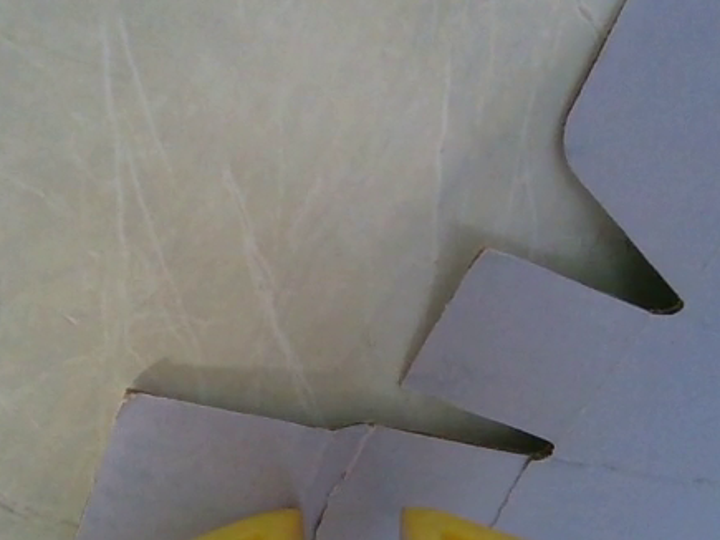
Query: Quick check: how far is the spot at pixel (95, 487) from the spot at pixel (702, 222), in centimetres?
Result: Roughly 9 cm in a straight line.
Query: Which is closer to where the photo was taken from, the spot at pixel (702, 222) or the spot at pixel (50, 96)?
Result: The spot at pixel (50, 96) is nearer the lens.
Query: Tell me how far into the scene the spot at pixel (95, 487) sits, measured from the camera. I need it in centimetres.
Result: Looks like 8 cm.
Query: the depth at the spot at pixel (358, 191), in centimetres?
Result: Somewhere near 8 cm.
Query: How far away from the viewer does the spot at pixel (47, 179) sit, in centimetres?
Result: I'd estimate 6 cm.
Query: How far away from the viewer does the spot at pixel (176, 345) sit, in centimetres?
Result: Somewhere near 8 cm.
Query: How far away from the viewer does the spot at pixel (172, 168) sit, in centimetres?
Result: About 7 cm.
